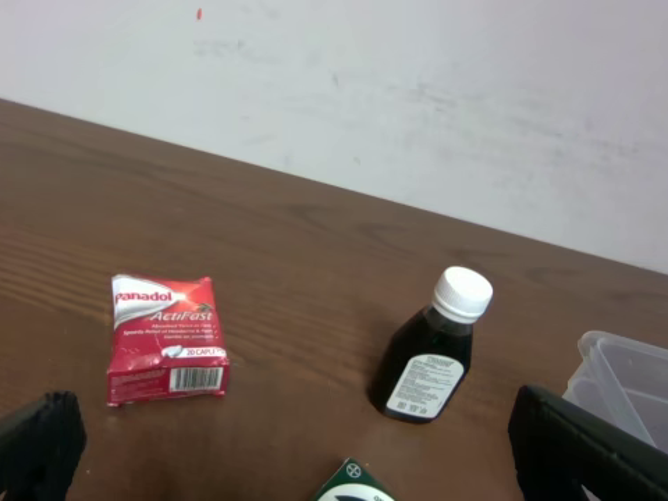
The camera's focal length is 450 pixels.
### Would the white cap at 464,291 be too far away for the gripper fingertips to reach if they can move at most 0.11 meters in a straight line? Answer yes or no.
Yes.

### What sideways direction in this view does the bottle need to be moved for it to be in line with the gripper?
left

### To get to the bottle in this view, which way must the red box at 169,363 slide, left or right?
right

